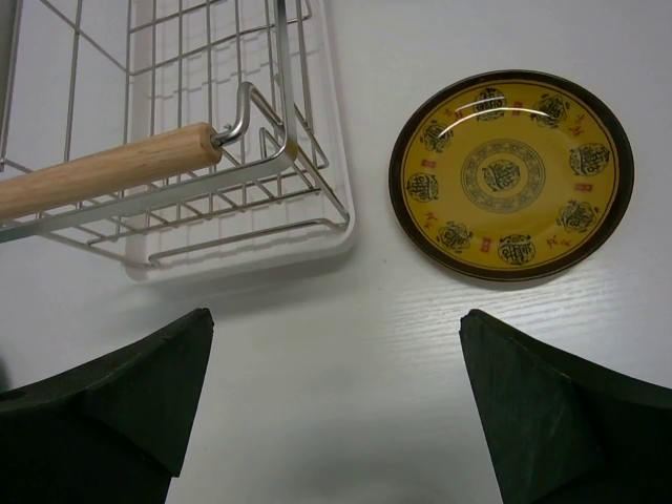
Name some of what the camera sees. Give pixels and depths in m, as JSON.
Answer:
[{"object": "mustard-yellow dark-rimmed plate", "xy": [510, 172], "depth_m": 0.280}]

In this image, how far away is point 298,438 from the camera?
10.74 inches

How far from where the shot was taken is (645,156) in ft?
0.863

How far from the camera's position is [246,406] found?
287 millimetres

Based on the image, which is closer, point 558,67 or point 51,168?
point 51,168

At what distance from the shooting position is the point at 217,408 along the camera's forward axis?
0.291 m

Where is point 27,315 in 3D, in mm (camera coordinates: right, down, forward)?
(-275, 51, 355)

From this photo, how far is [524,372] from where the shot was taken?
98 millimetres

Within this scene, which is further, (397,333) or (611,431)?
(397,333)

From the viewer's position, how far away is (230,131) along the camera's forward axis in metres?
0.133

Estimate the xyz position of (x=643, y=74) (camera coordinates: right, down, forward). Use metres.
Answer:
(0.203, -0.124, 0.276)

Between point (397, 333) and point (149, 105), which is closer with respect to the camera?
point (397, 333)

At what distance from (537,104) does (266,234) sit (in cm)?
20.9

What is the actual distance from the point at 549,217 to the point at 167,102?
0.329 metres

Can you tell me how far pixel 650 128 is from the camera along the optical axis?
267 millimetres

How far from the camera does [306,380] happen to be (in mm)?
281

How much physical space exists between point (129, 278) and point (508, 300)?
11.31 inches

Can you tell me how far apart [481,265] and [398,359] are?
3.19 inches
